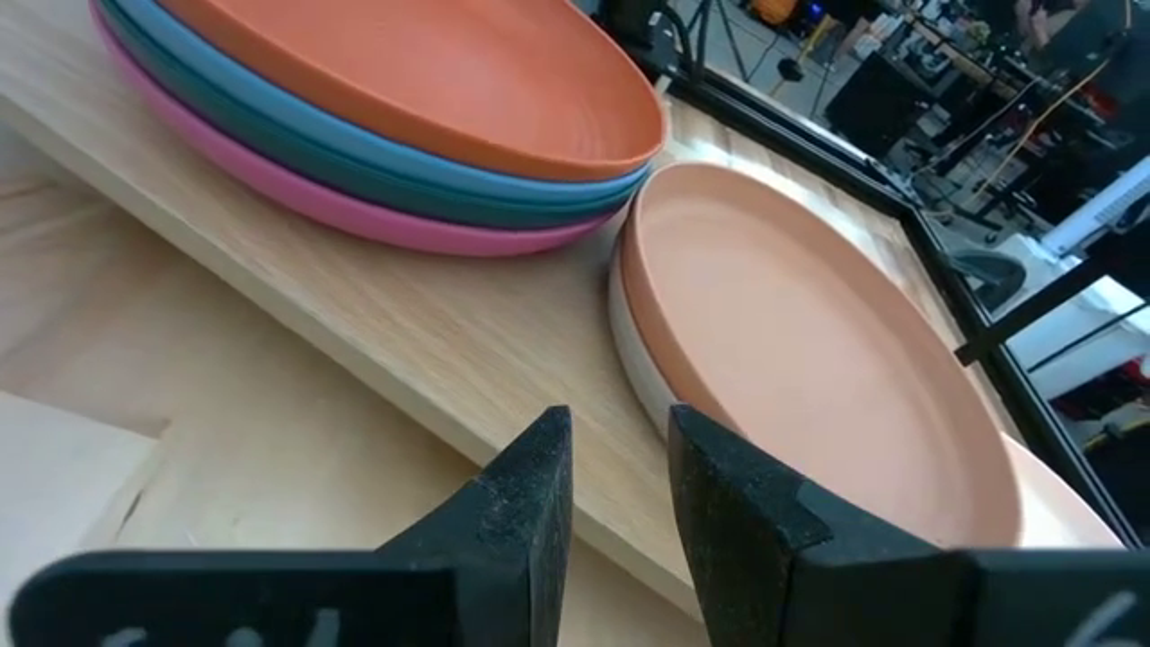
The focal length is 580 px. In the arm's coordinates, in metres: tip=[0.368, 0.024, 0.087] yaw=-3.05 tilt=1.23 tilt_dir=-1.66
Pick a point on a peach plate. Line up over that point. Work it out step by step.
Peach plate: pixel (811, 360)
Where the gripper would land: (524, 540)
Error right in the image ≈ 0.128 m
Error up in the image ≈ 0.111 m
Image right, in the arm's axes = (cos(yaw), sin(yaw)) = (cos(-3.05), sin(-3.05)) = (-0.996, -0.091)
Image up, in the arm's axes = (-sin(yaw), cos(yaw)) = (0.091, -0.996)
Move = error right × image right + error up × image up = 0.128 × (-0.996, -0.091) + 0.111 × (0.091, -0.996) = (-0.117, -0.122) m
Goal = tip + move = (0.368, 0.024) + (-0.117, -0.122) = (0.251, -0.098) m
Distance to move = √((-0.117)² + (-0.122)²) = 0.169 m
Lined up already (within 0.02 m)? 0.169 ≥ 0.02, so no
